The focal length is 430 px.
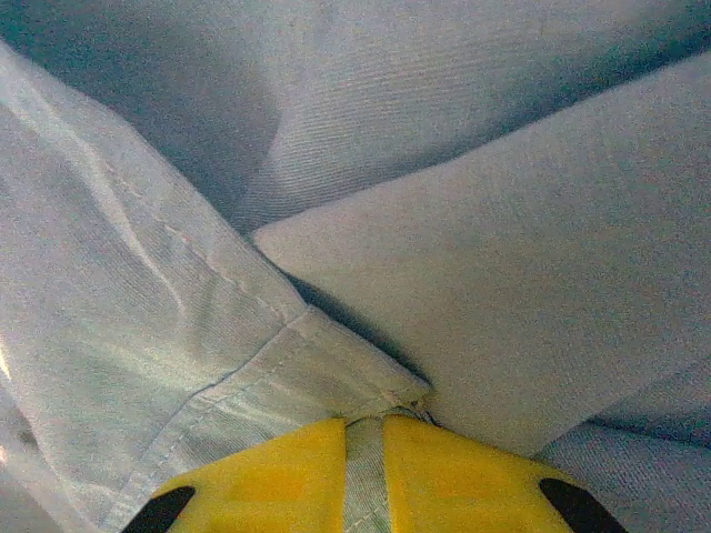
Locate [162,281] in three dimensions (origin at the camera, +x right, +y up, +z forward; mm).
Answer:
(-43, -3, 95)

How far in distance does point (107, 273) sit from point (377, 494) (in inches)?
3.03

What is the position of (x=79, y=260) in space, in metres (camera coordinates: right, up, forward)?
(-0.066, 0.002, 0.102)

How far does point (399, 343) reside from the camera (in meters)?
0.078

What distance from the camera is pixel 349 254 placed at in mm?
73

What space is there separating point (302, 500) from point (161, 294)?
5.7 centimetres

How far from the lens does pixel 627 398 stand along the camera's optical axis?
0.215 ft

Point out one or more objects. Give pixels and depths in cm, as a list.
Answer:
- hem (268, 372): 8.9 cm

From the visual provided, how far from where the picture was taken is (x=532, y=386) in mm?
69

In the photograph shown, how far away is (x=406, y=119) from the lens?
66mm

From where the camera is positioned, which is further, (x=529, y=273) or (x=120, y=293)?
(x=120, y=293)

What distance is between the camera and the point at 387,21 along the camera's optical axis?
6.3 cm

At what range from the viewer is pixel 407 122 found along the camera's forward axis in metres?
0.067

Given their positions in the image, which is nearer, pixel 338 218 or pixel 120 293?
pixel 338 218

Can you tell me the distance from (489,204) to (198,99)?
0.062 metres

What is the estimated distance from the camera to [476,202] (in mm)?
62

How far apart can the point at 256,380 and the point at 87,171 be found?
0.062 metres
